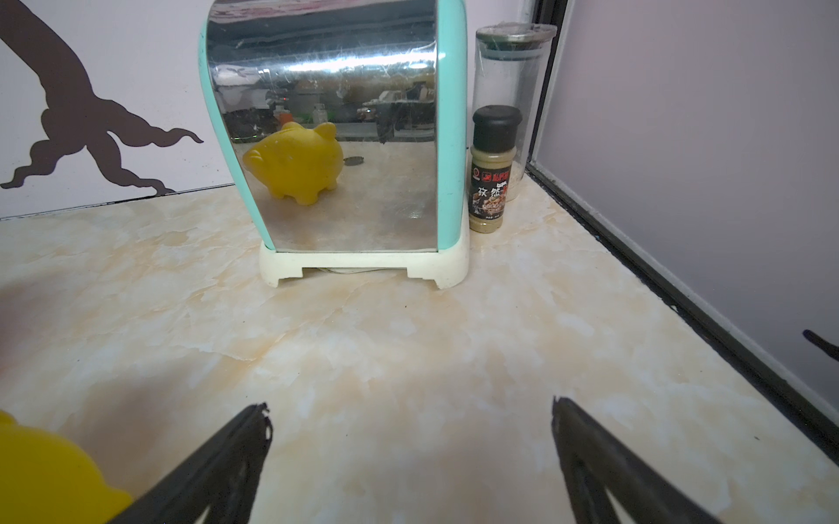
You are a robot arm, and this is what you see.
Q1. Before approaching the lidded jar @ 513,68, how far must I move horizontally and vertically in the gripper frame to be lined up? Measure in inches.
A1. The alignment correction needed for the lidded jar @ 513,68 in the gripper's own frame is 3.6 in right and 4.2 in up.

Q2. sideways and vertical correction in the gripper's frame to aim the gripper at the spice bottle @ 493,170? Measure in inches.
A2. Move the gripper 2.9 in right and 1.2 in up.

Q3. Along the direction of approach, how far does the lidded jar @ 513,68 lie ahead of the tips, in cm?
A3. The lidded jar @ 513,68: 23.9 cm.

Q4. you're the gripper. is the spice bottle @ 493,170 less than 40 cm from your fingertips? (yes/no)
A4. yes

